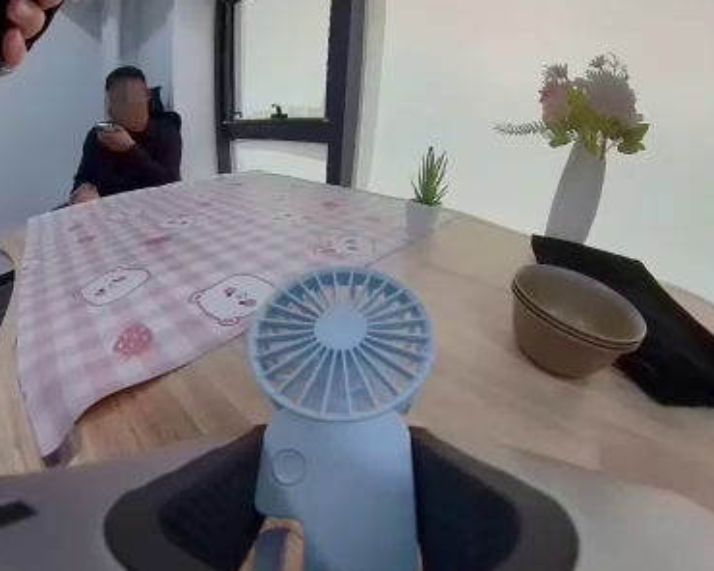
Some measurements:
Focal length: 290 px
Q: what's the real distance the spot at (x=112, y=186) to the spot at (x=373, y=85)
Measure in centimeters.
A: I'd say 122.2cm.
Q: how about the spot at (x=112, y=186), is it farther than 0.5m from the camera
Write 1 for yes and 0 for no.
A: 1
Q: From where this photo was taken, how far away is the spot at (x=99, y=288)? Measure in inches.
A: Roughly 10.2in from the viewpoint.
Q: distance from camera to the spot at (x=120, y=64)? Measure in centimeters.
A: About 133.1cm from the camera.
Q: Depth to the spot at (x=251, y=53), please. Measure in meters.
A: About 1.271m from the camera.
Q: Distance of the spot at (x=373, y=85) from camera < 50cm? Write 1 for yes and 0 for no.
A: 0
